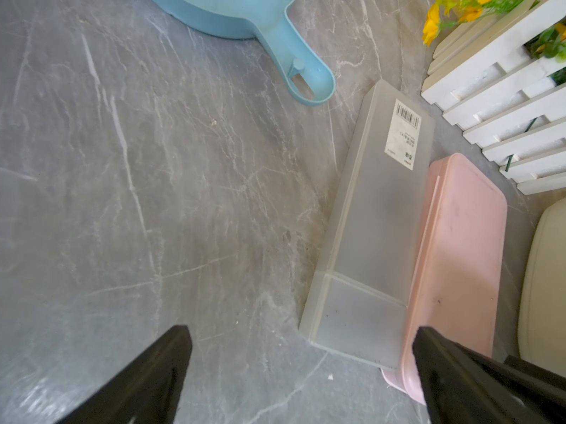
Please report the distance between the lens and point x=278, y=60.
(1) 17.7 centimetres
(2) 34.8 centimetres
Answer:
1
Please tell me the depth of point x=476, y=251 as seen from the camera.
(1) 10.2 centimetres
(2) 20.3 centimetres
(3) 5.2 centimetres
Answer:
2
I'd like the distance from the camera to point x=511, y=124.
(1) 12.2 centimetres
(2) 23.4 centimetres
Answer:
2
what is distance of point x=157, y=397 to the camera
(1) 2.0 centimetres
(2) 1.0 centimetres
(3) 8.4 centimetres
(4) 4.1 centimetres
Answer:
3
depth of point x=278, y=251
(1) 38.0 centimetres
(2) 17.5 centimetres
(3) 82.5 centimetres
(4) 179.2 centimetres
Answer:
2
